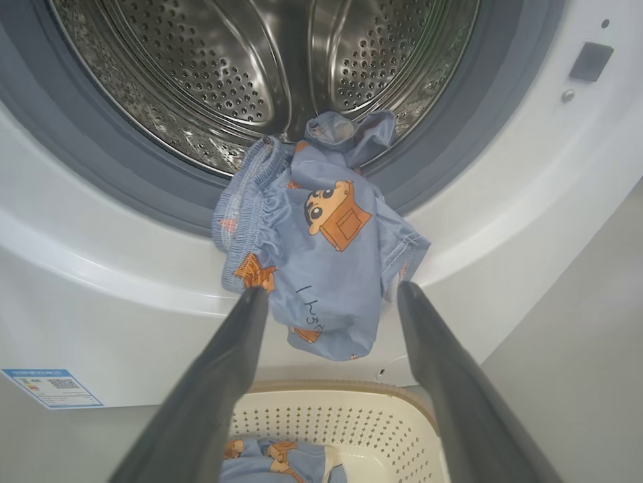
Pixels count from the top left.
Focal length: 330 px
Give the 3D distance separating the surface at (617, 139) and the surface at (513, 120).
I'd say 7.6 centimeters.

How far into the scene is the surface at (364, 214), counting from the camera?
That's 23.5 centimeters.

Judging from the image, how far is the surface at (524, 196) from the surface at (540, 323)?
Around 47.2 centimeters, point to point.

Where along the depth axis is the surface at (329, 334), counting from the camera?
Roughly 25.8 centimeters.

